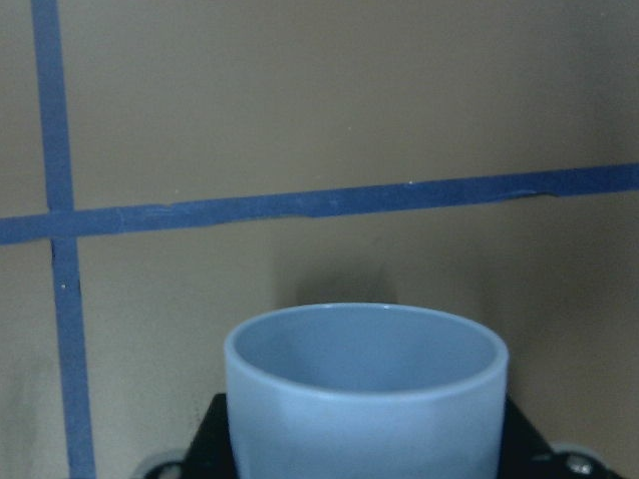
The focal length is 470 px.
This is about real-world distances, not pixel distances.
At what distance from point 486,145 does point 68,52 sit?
0.16 metres

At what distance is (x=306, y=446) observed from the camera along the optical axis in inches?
4.39

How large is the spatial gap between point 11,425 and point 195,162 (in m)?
0.12

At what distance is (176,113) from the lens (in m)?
0.18

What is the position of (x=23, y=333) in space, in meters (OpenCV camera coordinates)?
(-0.113, 0.036, 0.177)

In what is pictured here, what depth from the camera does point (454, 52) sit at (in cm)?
17.6

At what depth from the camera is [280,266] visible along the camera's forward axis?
17.6 centimetres

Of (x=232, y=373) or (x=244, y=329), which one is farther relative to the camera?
(x=244, y=329)

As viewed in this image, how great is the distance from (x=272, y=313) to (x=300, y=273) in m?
0.02

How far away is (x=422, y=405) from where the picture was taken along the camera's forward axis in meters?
0.11

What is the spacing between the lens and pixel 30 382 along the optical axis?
0.18 meters

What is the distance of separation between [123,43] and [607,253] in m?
0.20

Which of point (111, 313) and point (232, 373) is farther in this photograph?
point (111, 313)

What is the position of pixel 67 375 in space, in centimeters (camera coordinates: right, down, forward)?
(-9.6, 5.2, 17.7)

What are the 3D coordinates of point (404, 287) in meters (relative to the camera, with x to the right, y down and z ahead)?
(0.032, 0.018, 0.175)

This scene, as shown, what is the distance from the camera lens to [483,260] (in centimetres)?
17.4

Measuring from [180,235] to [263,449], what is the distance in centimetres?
9.0

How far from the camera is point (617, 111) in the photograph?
0.572 feet

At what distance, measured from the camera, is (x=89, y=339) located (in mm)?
177

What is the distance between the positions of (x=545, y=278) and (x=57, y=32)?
0.21 meters
